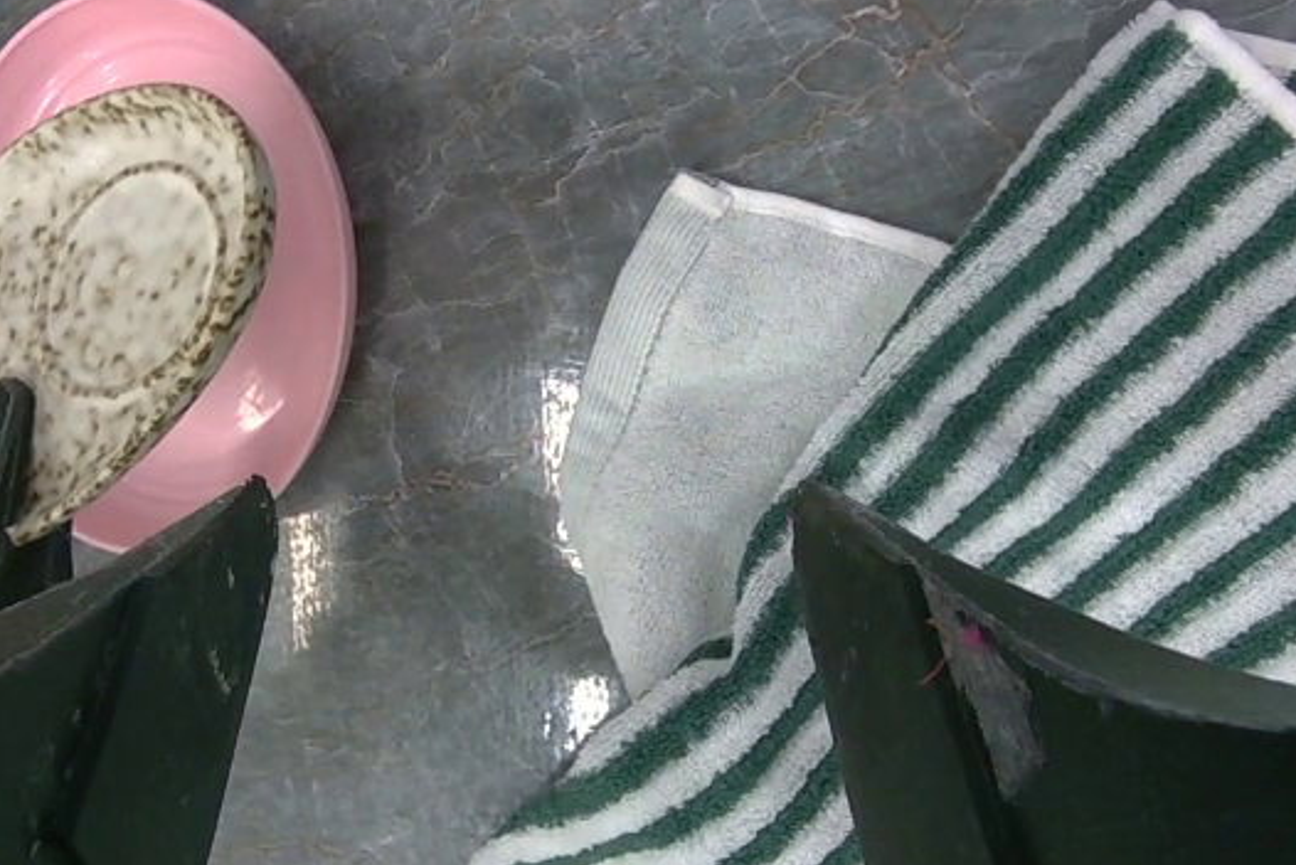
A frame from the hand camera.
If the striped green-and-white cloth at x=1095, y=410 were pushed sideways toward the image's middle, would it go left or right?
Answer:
Left.
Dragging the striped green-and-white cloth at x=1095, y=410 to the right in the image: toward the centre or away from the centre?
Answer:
Away from the centre.
